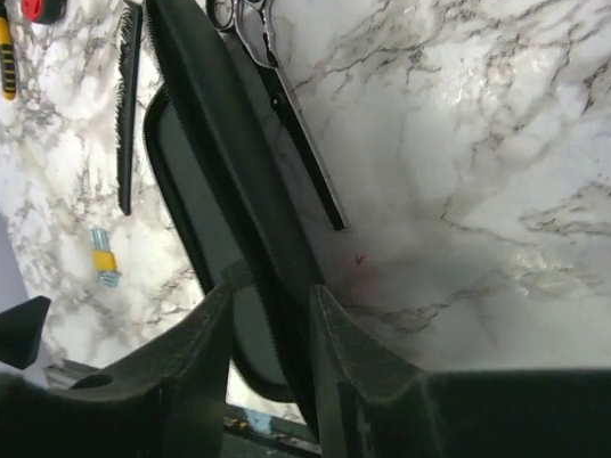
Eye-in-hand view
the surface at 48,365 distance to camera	74.5 centimetres
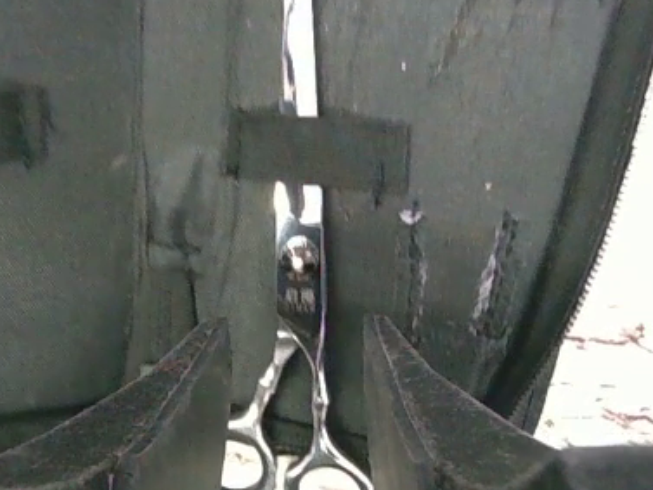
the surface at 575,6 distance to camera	14.0 centimetres
